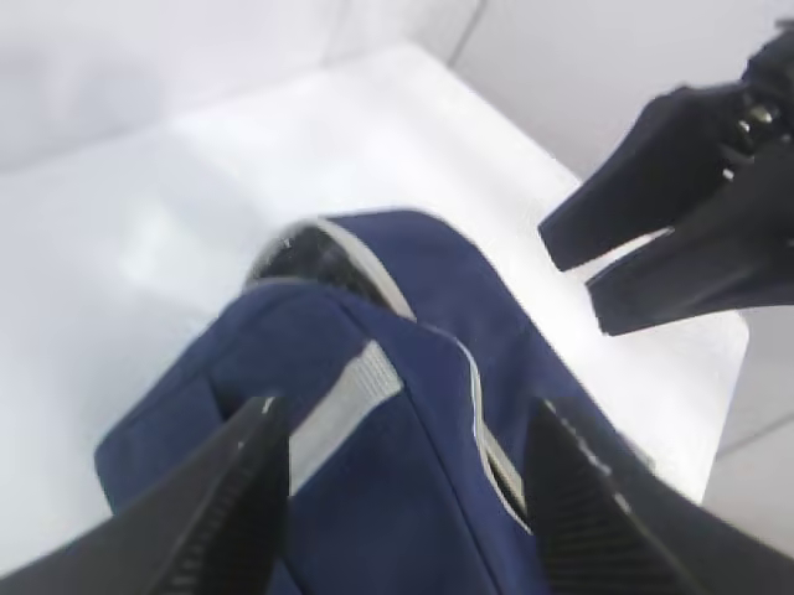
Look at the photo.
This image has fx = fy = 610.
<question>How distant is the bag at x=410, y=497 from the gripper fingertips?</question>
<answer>93 millimetres.</answer>
